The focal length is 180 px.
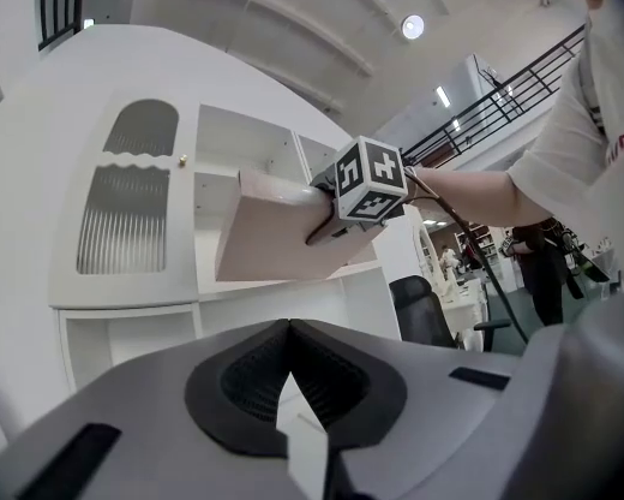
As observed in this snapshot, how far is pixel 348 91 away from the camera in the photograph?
3.844m

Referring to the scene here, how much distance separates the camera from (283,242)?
303mm

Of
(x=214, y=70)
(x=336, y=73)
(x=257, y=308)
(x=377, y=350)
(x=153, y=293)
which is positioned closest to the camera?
(x=377, y=350)

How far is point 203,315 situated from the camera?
1.600ft

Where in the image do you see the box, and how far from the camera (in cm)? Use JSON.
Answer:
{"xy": [270, 242], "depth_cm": 29.1}

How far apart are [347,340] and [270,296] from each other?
605 mm

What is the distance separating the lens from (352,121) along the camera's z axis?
446.2 centimetres

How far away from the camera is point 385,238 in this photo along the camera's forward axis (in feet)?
4.402

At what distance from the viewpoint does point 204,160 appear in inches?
23.52

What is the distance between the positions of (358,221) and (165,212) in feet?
1.199

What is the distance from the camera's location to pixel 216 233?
1.909 feet

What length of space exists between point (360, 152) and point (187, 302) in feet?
1.199

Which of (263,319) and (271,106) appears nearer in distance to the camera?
(263,319)

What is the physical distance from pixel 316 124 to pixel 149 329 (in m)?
1.639

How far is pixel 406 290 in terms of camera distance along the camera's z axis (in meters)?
1.097

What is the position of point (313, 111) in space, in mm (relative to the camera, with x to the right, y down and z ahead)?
(42, -1262, 1381)

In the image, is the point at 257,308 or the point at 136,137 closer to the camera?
the point at 136,137

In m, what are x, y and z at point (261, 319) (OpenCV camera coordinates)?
(-0.174, 0.245, 0.605)
